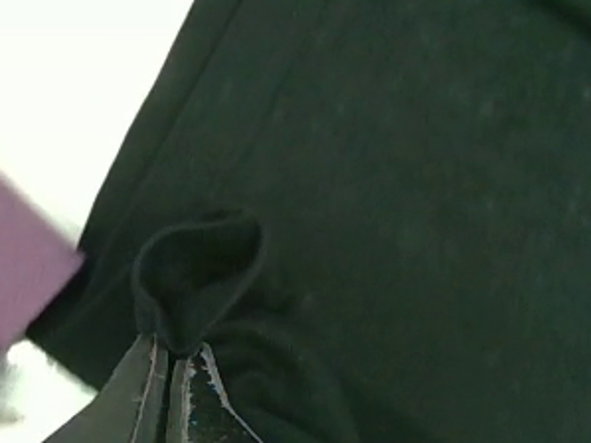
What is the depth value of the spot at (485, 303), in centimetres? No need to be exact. 20 cm.
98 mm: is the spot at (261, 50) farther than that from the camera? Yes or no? Yes.
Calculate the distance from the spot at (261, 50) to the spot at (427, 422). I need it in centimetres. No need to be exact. 10 cm.
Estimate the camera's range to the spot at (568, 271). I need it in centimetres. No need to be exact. 20 cm.
